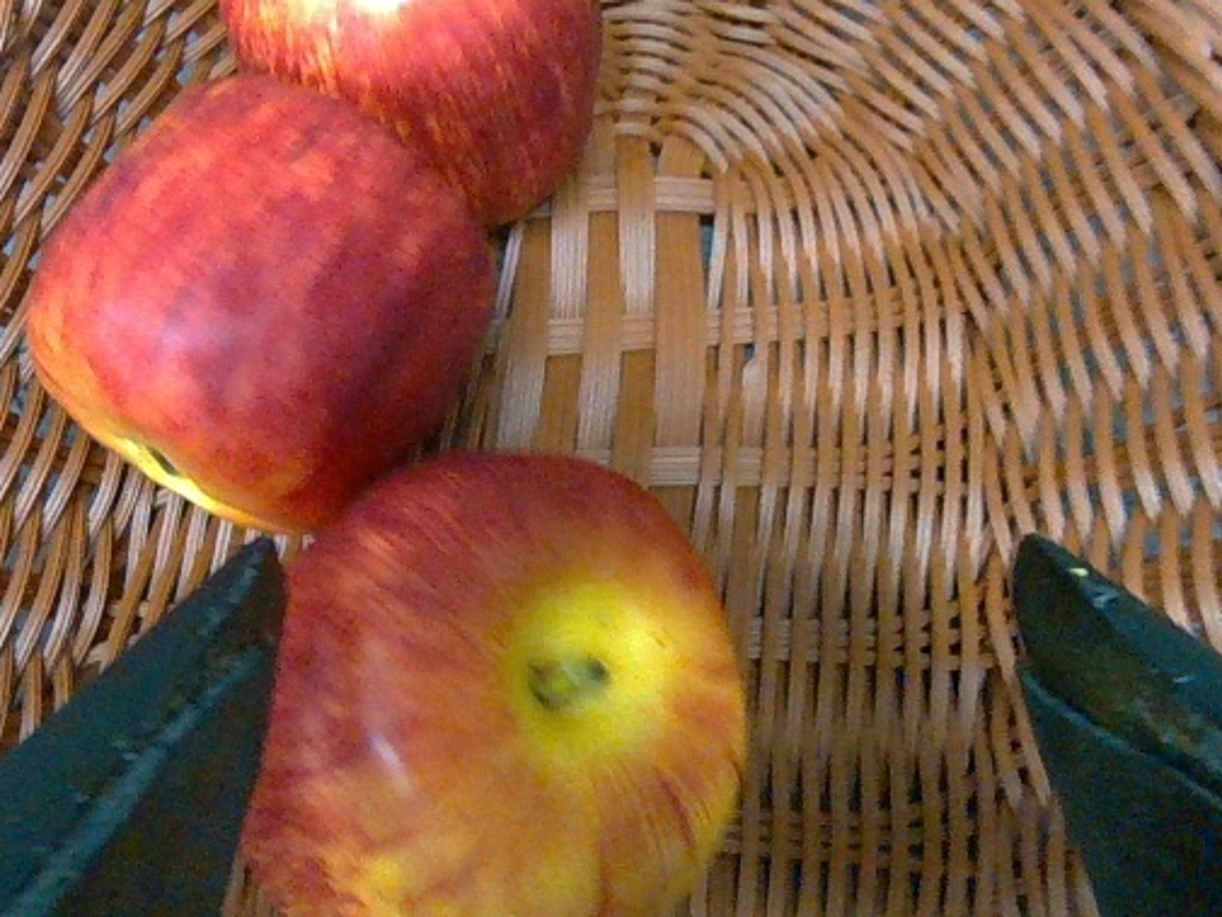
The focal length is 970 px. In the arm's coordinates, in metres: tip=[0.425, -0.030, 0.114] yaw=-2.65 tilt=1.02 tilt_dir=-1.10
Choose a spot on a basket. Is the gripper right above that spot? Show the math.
Basket: at (918, 269)
Going straight down, the gripper lands at: (604, 599)
Error right in the picture ~ 0.076 m
Error up in the picture ~ 0.086 m
Picture right, in the arm's axes = (cos(yaw), sin(yaw)) = (cos(-2.65), sin(-2.65)) = (-0.882, -0.472)
Picture up, in the arm's axes = (-sin(yaw), cos(yaw)) = (0.472, -0.882)
Move = error right * picture right + error up * picture up = 0.076 * (-0.882, -0.472) + 0.086 * (0.472, -0.882) = (-0.026, -0.112) m
Goal = tip + move = (0.425, -0.030) + (-0.026, -0.112) = (0.399, -0.142) m
Distance to move = sqrt((-0.026)**2 + (-0.112)**2) = 0.115 m
Lined up (within 0.02 m)? 0.115 >= 0.02, so no
